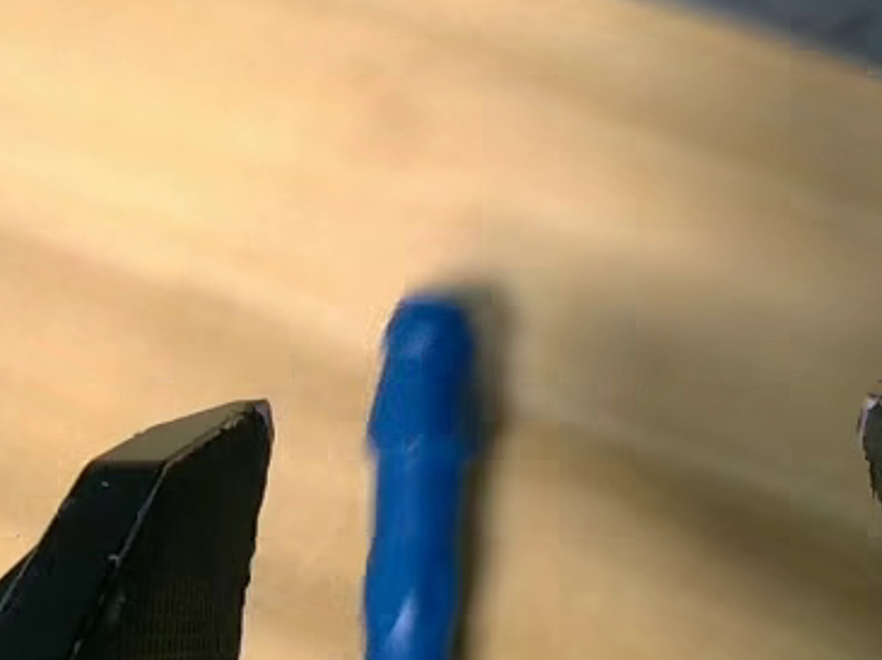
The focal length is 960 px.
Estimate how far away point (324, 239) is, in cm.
21.4
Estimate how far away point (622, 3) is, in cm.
23.9
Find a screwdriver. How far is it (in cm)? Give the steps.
Position in the image: (415, 538)
Edges: (363, 605), (457, 611)
Apparent size = sqrt((457 - 363)^2 + (611 - 605)^2) = 94 px
Real size: about 1.8 cm
Distance from the camera = focal length * real size / apparent size = 960 * 1.8 / 94 = 18.4 cm
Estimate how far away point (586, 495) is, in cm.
19.5
